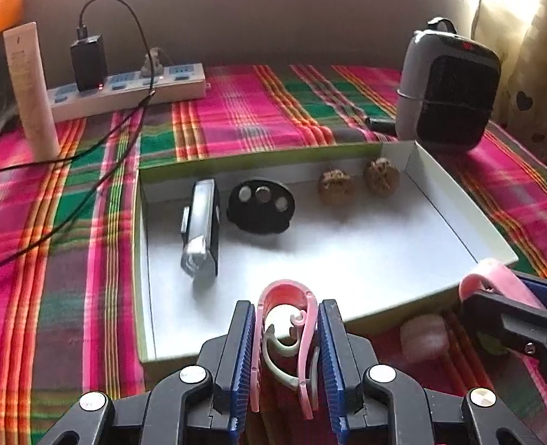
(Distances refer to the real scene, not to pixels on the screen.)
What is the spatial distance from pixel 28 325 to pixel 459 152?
0.44 meters

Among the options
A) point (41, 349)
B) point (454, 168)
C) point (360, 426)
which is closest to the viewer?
point (360, 426)

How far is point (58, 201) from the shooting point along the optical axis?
245 millimetres

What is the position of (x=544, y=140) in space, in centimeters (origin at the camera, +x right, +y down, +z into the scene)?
(73.2, -22.5, 66.4)

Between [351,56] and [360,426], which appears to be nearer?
[360,426]

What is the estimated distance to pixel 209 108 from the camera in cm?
37.3

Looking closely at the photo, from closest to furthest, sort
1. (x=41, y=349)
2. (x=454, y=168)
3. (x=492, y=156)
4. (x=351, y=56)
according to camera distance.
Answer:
(x=41, y=349), (x=454, y=168), (x=492, y=156), (x=351, y=56)

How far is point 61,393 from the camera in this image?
14.0cm

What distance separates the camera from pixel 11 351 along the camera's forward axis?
0.15 m

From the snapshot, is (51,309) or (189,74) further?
(189,74)

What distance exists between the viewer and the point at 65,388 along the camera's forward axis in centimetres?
14.3

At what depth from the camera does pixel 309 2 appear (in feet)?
1.65

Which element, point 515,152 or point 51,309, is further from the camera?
point 515,152

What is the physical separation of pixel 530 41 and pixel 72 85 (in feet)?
2.96

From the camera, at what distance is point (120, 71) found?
0.50m

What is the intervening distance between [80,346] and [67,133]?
0.906ft

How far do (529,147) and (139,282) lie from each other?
3.080ft

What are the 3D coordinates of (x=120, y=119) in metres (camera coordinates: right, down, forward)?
(-0.181, -0.120, 0.350)

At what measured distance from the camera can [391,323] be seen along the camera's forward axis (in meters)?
0.17

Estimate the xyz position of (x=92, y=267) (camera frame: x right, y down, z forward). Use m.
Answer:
(-0.124, 0.031, 0.203)

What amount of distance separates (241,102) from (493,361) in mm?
373

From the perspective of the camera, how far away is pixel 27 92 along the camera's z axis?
0.24m

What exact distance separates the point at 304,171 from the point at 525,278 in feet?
0.61
